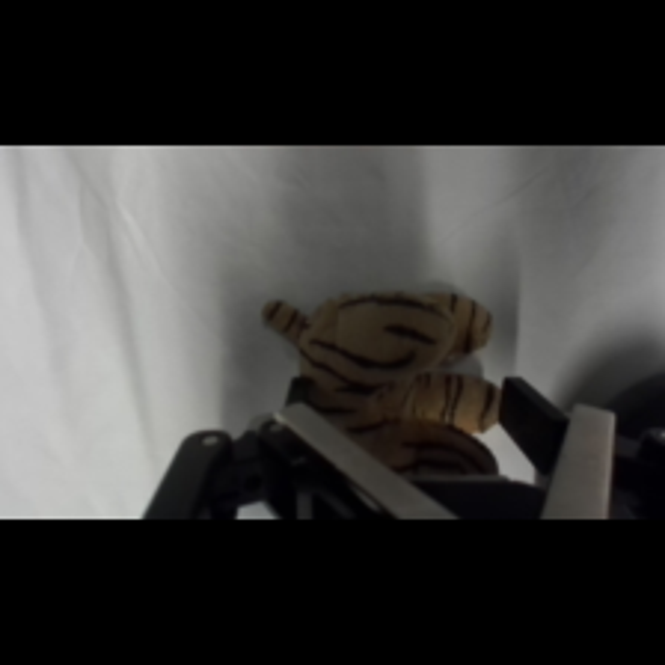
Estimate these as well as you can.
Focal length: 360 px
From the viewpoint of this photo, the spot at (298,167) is 16.5 cm away.
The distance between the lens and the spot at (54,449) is 18.7 cm.
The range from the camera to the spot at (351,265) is 17.6 cm.
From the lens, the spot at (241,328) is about 17.9 cm away.
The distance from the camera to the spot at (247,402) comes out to 18.7 cm.
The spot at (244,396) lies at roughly 18.6 cm from the camera.
